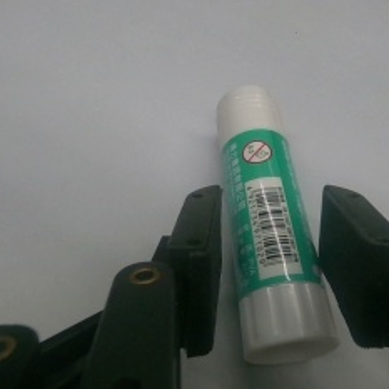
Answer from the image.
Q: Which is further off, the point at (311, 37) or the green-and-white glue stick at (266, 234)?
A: the point at (311, 37)
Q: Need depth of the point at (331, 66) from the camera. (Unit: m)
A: 0.196m
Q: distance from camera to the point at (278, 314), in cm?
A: 7.3cm
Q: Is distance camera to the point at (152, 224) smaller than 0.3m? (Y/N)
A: Y
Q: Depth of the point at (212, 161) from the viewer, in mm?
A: 151mm
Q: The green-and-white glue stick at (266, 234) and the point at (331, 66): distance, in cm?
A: 15.3cm
